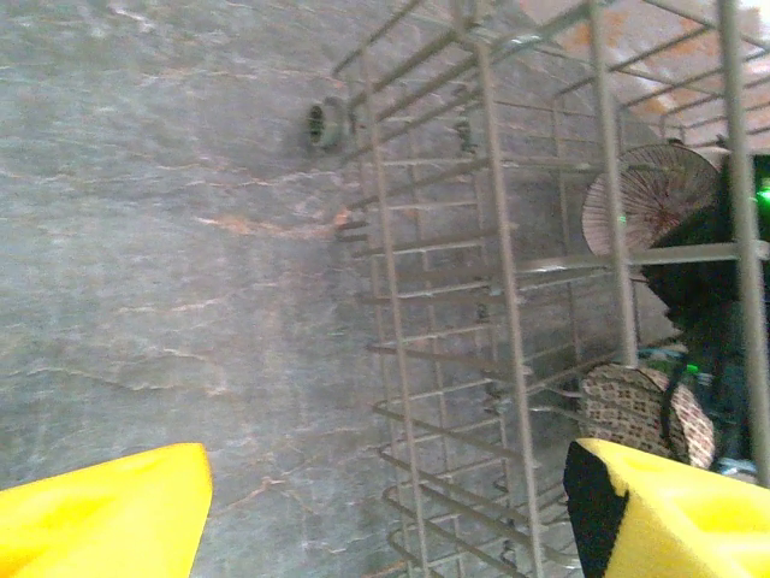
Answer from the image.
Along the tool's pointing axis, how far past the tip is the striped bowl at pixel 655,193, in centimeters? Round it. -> About 34 cm along the axis.
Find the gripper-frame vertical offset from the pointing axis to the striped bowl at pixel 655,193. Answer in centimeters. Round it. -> Shift 3 cm down.
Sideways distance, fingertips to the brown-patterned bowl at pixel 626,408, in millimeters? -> Probably 199 mm right.
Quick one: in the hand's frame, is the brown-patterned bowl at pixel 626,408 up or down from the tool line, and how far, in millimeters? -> Shift 185 mm down.
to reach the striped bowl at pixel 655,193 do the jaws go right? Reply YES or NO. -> YES
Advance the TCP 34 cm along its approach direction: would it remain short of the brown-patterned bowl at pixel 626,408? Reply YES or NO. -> NO
